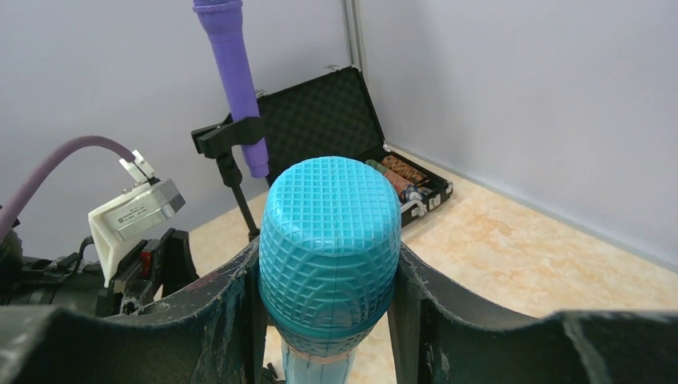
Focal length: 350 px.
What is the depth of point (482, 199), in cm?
69.5
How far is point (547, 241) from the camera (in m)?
0.59
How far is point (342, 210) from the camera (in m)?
0.09
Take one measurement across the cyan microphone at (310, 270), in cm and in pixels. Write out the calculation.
True size ~ 3.8 cm
Edge pixels: (259, 270), (396, 270)
Apparent size = 396 - 259 = 137 px
